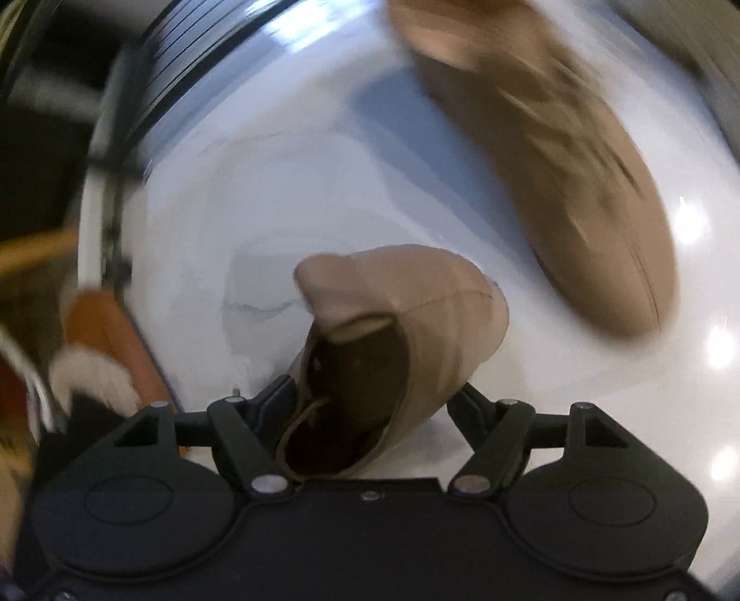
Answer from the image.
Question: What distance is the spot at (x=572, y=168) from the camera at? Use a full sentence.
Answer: The estimated depth of the spot at (x=572, y=168) from the camera is 109 mm.

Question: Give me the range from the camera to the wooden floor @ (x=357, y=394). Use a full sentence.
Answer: There isn't a wooden floor in this view.

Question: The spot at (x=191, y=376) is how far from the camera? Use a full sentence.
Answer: The image puts the spot at (x=191, y=376) at a depth of 304 mm.

